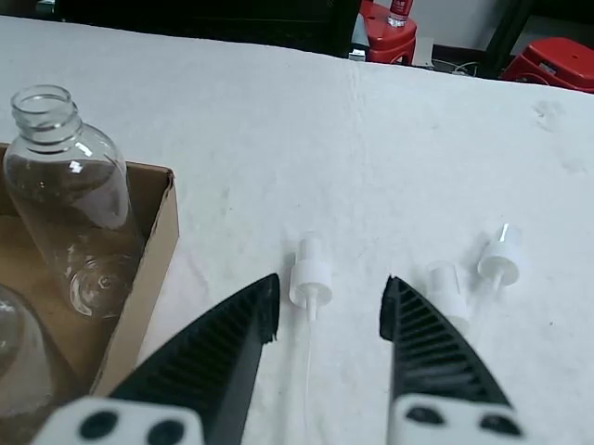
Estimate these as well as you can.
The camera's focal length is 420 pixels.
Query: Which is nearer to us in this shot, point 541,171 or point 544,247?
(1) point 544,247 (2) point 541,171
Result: 1
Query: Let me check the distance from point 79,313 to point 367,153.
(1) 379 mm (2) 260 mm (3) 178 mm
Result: 2
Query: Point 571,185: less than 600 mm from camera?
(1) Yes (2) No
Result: 1
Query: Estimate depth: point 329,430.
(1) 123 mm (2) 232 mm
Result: 2
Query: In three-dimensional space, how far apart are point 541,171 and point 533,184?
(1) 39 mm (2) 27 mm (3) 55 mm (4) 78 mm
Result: 2
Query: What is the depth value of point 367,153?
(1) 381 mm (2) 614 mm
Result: 1
